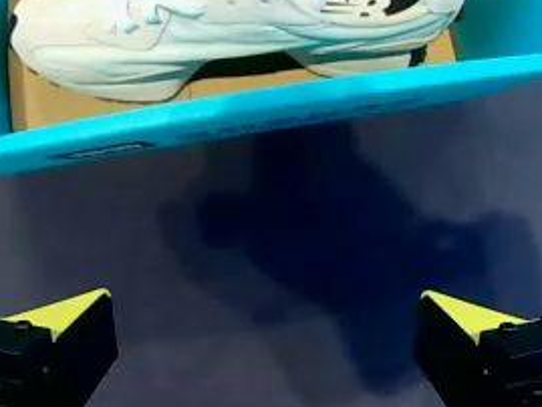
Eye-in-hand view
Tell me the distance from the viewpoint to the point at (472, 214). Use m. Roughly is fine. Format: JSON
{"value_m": 0.32}
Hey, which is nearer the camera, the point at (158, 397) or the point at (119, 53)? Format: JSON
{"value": "point at (119, 53)"}
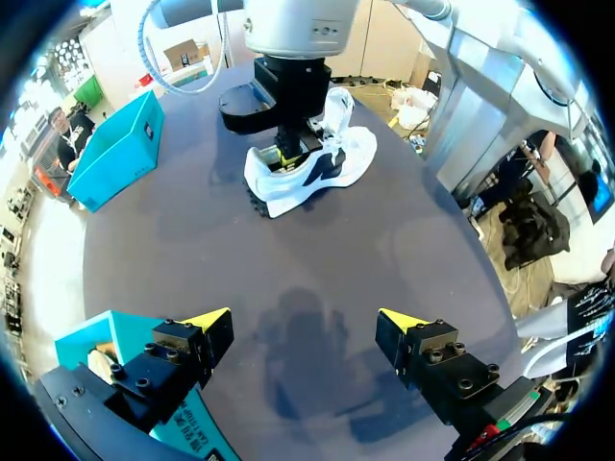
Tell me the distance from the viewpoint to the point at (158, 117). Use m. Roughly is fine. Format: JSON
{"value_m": 0.48}
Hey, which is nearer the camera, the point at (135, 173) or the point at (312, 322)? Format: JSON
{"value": "point at (312, 322)"}
